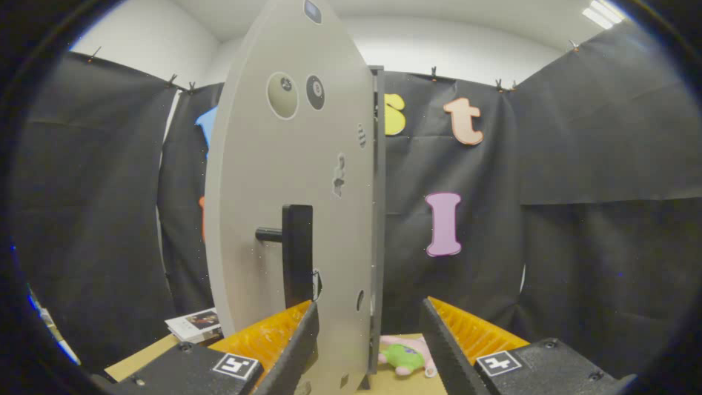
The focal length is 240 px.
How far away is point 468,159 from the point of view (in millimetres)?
1091

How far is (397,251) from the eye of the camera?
108.1 centimetres

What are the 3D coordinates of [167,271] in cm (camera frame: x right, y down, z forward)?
(-96.5, 41.4, 94.4)

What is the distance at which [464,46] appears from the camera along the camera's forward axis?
1.30 meters

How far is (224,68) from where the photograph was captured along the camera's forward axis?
170.0 cm

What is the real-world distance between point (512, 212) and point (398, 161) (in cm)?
65.2

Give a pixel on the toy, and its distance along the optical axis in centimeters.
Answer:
[405,356], 58.3 centimeters

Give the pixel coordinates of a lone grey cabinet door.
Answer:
[294, 161]

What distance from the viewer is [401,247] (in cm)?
108.2

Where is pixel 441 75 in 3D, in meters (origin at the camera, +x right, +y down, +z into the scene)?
(0.552, -0.898, 1.275)

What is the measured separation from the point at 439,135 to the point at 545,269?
91.6cm

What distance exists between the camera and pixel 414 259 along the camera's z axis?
42.13 inches

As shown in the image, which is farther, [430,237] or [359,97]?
[430,237]

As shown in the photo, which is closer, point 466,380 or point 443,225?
point 466,380

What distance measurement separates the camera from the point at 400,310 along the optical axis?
1049mm

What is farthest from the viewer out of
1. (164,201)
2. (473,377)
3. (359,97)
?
(164,201)

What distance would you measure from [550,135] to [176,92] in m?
1.98

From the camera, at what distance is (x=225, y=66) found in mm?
1704

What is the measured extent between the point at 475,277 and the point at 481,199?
1.462 feet
